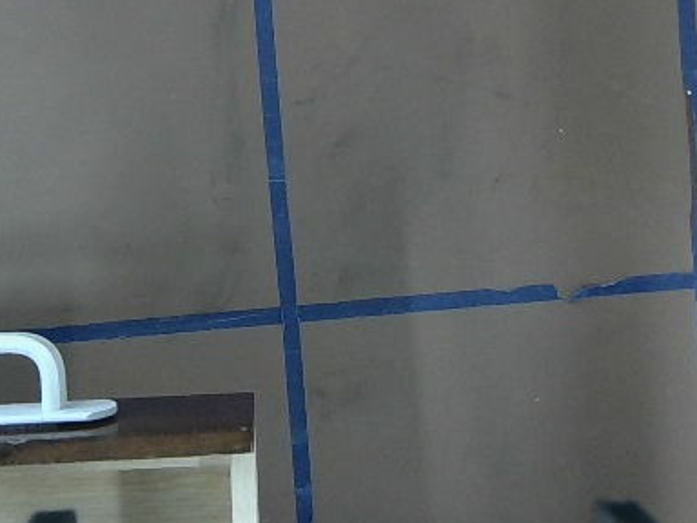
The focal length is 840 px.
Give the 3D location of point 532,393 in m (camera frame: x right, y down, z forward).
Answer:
(0.106, 0.076, 0.505)

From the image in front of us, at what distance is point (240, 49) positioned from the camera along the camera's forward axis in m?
0.465

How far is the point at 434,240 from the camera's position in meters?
0.489

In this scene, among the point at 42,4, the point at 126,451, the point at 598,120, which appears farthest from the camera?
the point at 598,120

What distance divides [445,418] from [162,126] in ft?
0.771

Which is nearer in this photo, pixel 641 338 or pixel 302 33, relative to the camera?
pixel 302 33

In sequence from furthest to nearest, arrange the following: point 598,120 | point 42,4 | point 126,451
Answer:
point 598,120 > point 42,4 > point 126,451

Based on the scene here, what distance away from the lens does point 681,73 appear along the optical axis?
0.491 meters

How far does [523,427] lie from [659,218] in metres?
0.144

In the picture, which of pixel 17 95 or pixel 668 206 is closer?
pixel 17 95

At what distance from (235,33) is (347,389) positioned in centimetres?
21.4

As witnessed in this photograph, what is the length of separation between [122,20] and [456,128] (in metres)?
0.199

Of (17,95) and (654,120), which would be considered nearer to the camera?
(17,95)

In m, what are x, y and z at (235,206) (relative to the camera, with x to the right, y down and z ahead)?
(-0.065, -0.032, 0.475)

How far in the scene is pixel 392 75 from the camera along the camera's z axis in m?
0.475

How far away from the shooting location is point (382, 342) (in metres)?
0.492

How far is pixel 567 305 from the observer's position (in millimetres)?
501

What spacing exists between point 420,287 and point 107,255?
0.180 m

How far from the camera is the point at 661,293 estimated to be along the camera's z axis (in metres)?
0.505

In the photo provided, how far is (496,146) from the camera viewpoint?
0.486 m

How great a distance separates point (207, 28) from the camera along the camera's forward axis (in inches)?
18.17

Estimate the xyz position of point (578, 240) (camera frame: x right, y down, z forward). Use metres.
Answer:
(0.131, -0.012, 0.497)

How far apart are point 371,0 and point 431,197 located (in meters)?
0.116
